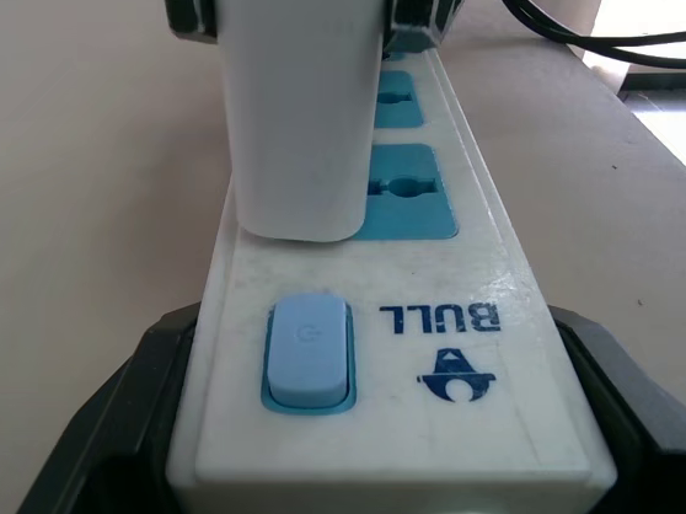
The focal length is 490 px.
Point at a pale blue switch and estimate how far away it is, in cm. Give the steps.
Location: (306, 367)
Opposite edges: (267, 351), (347, 351)
Span in pixels = 347 − 267 = 80 px
True span ≈ 1.1 cm
Depth = focal length × true span / span in pixels = 490 × 1.1 / 80 = 6.7 cm
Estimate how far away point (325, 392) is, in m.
0.064
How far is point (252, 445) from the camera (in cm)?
6.1
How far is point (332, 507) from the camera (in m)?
0.061
